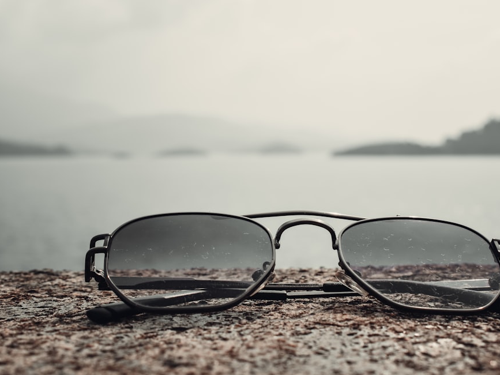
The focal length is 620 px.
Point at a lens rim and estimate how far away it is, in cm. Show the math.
Pixel: (189, 308)
Opposite edges: (104, 275), (274, 266)
Size in pixels = √((274 - 104)² + (275 - 266)²) = 170 px
Real size ≈ 5.1 cm
Distance from the camera = focal length × real size / size in pixels = 620 × 5.1 / 170 = 18.6 cm
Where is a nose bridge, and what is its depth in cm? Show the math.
Pixel: (305, 222)
Opposite edges: (276, 230), (334, 229)
Size in pixels = √((334 - 276)² + (230 - 229)²) = 58 px
Real size ≈ 2.0 cm
Distance from the camera = focal length × real size / size in pixels = 620 × 2.0 / 58 = 21.4 cm
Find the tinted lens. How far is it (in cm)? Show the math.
Pixel: (188, 259)
Opposite edges: (108, 263), (273, 254)
Size in pixels = √((273 - 108)² + (263 - 254)²) = 165 px
Real size ≈ 5.6 cm
Distance from the camera = focal length × real size / size in pixels = 620 × 5.6 / 165 = 21.0 cm
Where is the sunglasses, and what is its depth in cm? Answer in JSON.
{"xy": [251, 249], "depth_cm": 21.1}
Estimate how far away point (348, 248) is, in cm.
20.9
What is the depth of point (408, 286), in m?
0.200
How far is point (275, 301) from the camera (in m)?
0.199
